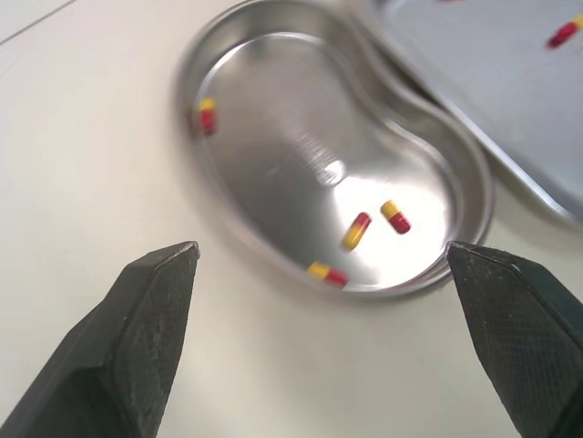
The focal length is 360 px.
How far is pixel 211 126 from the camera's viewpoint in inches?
7.83

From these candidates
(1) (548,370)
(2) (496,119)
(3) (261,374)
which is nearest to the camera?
(1) (548,370)

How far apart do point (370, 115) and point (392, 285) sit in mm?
94

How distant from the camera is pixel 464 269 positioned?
0.092 metres

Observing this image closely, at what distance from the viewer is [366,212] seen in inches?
7.37

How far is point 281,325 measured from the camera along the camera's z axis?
16.7 cm

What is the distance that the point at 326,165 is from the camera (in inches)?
7.76

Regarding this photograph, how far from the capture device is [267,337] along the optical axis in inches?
6.49

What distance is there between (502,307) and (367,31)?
0.170 meters

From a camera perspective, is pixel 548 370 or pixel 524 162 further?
pixel 524 162

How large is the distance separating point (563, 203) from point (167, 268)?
17.5 centimetres

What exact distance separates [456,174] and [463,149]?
0.013 meters

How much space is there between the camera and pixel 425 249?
0.579 ft

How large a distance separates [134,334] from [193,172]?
117 mm

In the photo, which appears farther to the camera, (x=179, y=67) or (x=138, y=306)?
(x=179, y=67)

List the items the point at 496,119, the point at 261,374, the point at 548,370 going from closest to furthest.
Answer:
the point at 548,370
the point at 261,374
the point at 496,119

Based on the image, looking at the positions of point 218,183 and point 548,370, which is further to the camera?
point 218,183

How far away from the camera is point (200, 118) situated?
0.645 ft

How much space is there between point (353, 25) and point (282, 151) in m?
0.080

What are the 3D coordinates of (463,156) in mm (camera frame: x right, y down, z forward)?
(83, -31, 177)

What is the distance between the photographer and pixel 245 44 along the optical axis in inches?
8.37

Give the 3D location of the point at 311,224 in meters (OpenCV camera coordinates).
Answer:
(0.009, 0.003, 0.186)

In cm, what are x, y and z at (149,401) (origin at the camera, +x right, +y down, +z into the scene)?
(-2.7, 3.4, 6.7)
